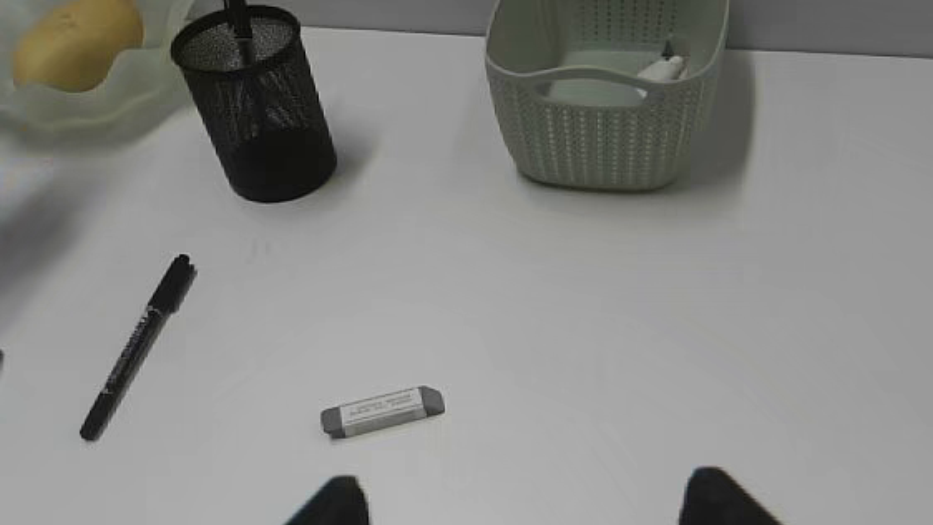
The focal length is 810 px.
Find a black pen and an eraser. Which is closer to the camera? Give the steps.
Black pen: pixel (171, 289), depth ~ 50.8 cm
Eraser: pixel (404, 406), depth ~ 43.4 cm
Compare the depths: 43.4 < 50.8
Closer: eraser
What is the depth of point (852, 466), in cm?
40.3
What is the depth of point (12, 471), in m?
0.439
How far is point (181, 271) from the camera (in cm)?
51.7
